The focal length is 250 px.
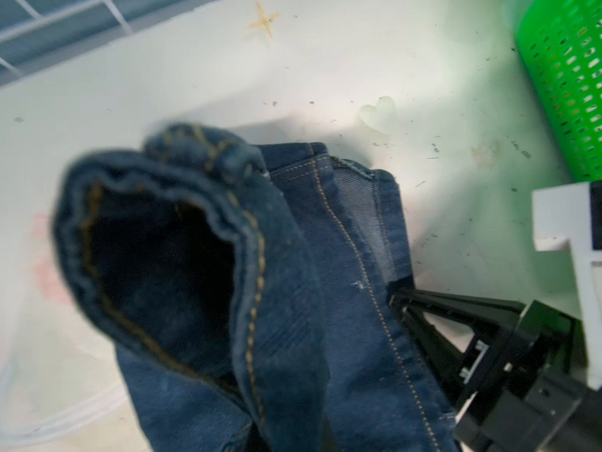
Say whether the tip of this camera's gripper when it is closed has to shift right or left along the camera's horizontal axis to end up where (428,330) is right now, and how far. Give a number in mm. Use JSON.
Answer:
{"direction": "right", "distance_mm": 93}

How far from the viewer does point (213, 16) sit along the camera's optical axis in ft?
0.815

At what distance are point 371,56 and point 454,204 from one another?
15.0 centimetres

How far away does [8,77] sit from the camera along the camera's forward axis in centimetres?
23.9

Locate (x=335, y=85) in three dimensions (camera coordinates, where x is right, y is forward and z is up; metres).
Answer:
(0.031, 0.246, 0.121)

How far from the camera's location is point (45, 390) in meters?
0.204

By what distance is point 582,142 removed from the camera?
0.703 ft

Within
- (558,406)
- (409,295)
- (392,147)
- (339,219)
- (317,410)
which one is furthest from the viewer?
(392,147)

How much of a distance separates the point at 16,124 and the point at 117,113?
9.4cm

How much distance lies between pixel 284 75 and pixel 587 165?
259 mm

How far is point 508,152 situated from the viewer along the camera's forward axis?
246 mm

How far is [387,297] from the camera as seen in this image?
8.09 inches

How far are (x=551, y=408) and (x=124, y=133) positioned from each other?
0.337 metres

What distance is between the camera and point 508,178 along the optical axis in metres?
0.244

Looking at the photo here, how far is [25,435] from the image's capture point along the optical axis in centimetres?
20.0

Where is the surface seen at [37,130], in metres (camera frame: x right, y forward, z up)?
(-0.246, 0.229, 0.083)

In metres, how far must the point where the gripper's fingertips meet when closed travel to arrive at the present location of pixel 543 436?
0.116

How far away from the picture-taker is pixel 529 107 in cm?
25.1

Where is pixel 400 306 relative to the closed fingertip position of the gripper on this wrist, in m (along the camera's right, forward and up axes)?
(0.081, 0.103, -0.001)

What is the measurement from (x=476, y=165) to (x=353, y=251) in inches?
5.62

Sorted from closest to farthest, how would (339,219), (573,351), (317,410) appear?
(317,410) < (573,351) < (339,219)

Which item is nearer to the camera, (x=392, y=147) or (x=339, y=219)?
(x=339, y=219)

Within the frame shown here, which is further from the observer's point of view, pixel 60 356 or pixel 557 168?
pixel 557 168

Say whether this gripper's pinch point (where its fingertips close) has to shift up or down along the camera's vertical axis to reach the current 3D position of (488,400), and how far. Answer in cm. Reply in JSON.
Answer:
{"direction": "down", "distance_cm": 2.8}

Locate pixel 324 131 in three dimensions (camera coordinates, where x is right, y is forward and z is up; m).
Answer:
(0.021, 0.241, 0.080)

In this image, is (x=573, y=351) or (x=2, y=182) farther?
(x=2, y=182)

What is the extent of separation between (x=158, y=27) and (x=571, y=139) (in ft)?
1.223
